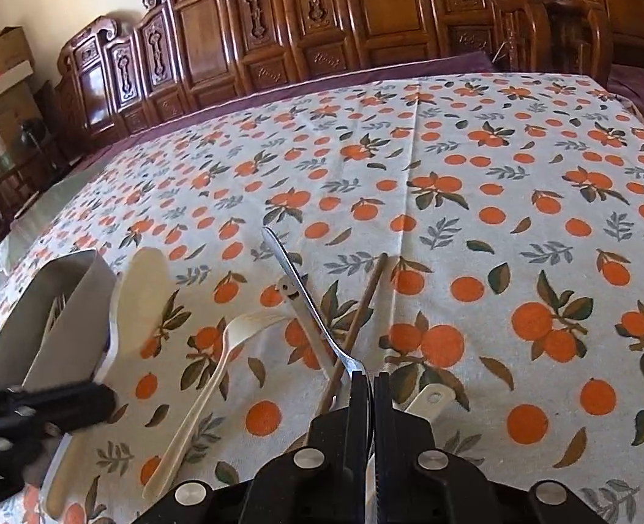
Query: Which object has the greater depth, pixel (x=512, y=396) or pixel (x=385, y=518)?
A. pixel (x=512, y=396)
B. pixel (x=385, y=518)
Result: A
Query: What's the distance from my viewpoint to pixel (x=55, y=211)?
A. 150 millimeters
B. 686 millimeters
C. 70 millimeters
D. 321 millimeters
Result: B
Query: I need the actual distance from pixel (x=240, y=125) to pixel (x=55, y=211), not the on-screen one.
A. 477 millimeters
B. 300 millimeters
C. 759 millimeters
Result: A
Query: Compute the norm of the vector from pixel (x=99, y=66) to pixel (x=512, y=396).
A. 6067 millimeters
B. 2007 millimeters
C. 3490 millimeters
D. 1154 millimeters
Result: B
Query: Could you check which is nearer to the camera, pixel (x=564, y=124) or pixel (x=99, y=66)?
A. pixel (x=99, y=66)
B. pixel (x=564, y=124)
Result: B
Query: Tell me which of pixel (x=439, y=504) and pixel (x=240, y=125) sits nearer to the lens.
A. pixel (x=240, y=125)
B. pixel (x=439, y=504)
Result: B
